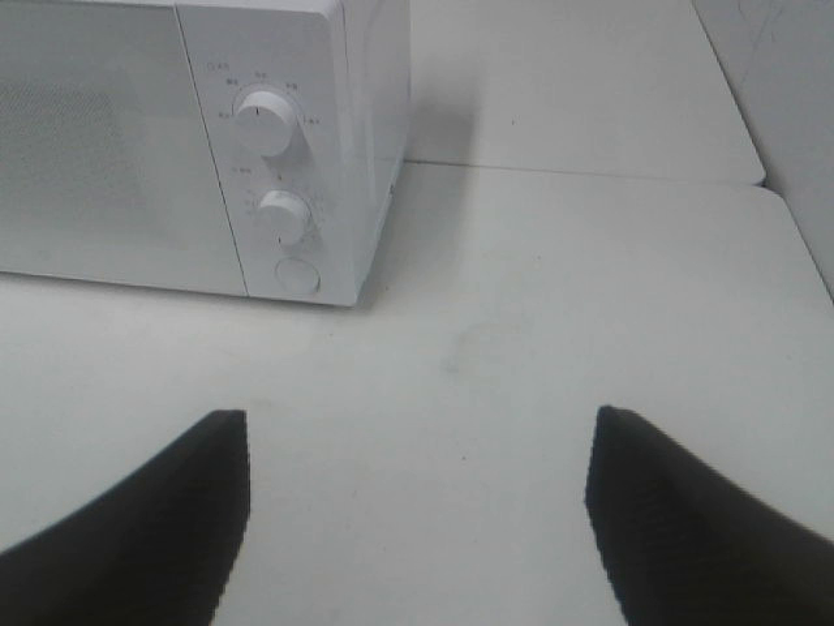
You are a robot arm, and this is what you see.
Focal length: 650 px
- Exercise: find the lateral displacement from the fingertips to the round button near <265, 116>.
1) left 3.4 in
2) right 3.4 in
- 1)
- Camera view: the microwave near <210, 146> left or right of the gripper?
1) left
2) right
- 1)
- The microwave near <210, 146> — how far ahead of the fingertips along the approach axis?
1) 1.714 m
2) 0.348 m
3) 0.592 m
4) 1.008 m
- 2)
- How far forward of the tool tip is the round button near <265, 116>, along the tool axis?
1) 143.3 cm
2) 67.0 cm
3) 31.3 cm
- 3)
